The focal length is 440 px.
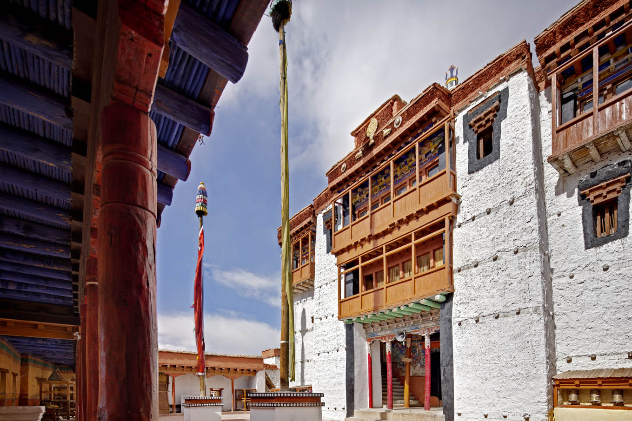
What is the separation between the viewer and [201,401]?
16789 mm

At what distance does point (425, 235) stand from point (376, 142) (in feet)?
14.6

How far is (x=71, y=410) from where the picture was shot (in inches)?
988

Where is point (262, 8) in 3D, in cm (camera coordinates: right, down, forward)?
(-37, -139, 304)

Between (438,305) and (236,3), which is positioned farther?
(438,305)

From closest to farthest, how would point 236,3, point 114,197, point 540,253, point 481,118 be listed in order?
point 114,197 → point 236,3 → point 540,253 → point 481,118

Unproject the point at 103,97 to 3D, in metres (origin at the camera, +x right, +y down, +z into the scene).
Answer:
(-1.31, -0.69, 2.73)

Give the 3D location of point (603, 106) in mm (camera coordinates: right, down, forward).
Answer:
(6271, -2272, 9453)

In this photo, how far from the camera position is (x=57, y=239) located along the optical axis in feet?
22.6

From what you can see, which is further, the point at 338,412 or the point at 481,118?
the point at 338,412

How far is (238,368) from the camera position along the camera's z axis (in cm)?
2602

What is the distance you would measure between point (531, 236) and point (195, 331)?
43.5 ft

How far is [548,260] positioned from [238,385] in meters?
22.3

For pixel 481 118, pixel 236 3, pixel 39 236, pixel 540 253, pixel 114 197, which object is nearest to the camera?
pixel 114 197

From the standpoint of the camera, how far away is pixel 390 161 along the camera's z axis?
1491cm

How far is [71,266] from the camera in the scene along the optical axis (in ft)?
27.2

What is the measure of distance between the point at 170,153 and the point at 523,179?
30.2 ft

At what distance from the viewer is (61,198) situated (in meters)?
5.54

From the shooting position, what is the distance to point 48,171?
5228mm

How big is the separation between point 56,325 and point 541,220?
42.6 feet

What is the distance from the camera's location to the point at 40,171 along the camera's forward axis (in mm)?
5265

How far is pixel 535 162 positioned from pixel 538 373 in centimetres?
503

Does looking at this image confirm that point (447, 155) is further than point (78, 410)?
Yes
